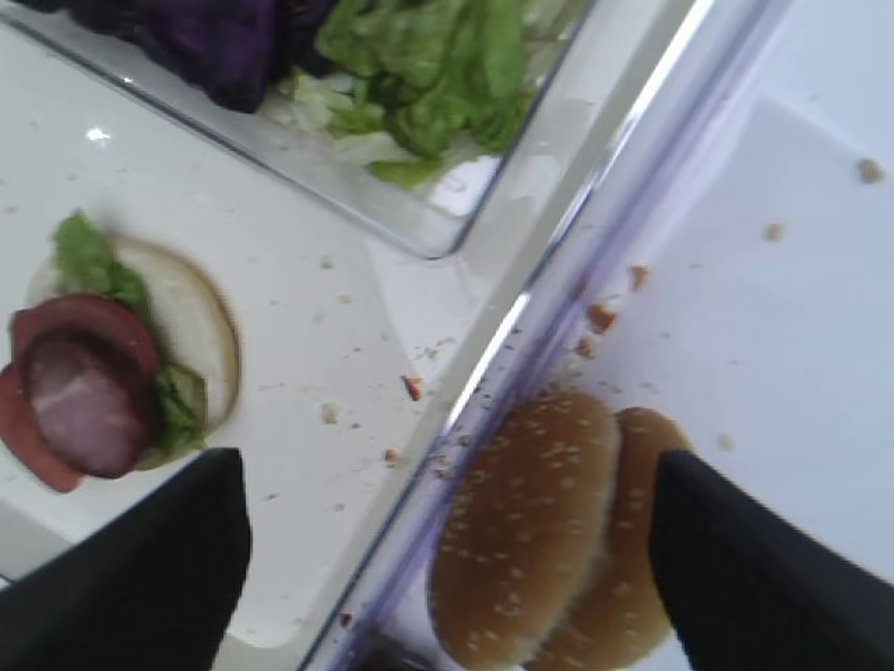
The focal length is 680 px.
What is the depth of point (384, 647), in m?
0.290
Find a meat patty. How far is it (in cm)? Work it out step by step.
Position in the image: (94, 401)
Endpoints: (25, 350), (146, 447)
Size in pixels = sqrt((146 - 25)**2 + (447 - 350)**2) = 155 px
Real size ~ 5.6 cm
Distance = focal length * real size / size in pixels = 680 * 5.6 / 155 = 24.6 cm
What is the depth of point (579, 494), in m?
0.179
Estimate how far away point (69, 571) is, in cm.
7.9
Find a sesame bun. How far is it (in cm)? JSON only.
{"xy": [520, 544], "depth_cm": 18.3}
